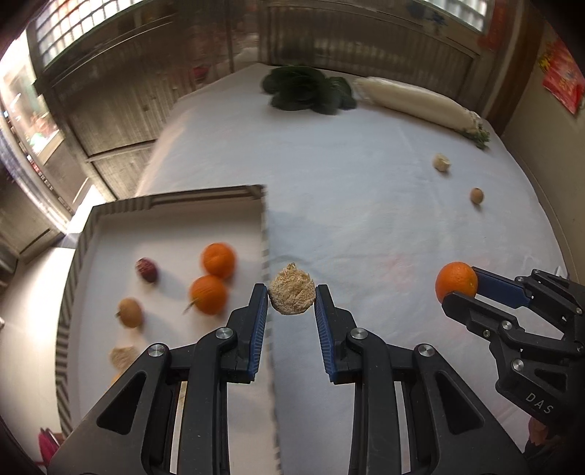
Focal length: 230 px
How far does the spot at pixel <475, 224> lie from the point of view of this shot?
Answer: 9.4 inches
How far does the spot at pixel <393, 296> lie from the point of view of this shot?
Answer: 7.5 inches
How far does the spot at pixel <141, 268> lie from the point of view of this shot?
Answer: 7.1 inches
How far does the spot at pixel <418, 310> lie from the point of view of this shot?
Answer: 7.2 inches
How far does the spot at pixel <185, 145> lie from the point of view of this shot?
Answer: 11.8 inches
